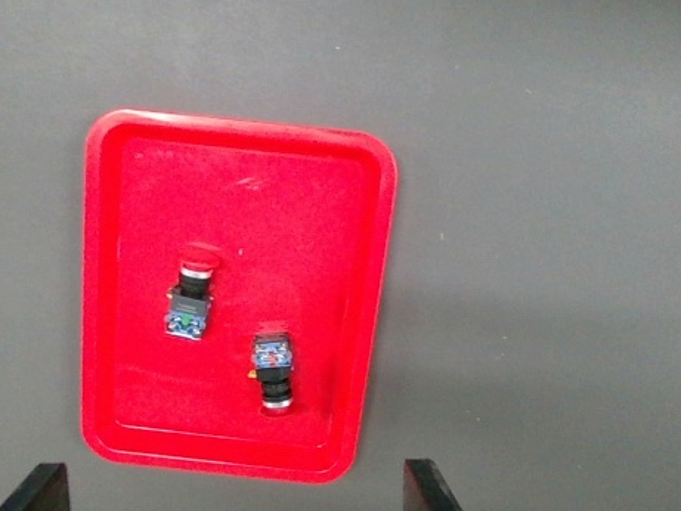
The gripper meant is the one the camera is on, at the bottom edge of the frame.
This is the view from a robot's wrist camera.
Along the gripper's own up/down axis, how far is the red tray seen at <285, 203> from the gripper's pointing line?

Up 10.2 cm

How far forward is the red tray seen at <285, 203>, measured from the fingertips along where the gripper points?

35.7 cm

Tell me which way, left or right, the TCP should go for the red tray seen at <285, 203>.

Right

